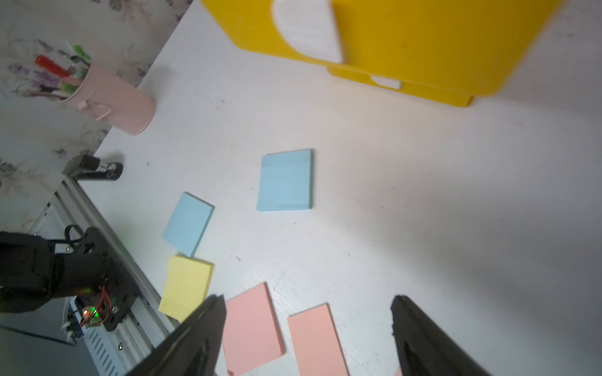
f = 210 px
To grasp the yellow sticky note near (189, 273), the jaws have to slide left.
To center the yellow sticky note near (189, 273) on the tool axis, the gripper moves 17cm left and 15cm down.
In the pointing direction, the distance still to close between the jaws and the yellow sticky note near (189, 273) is 16cm.
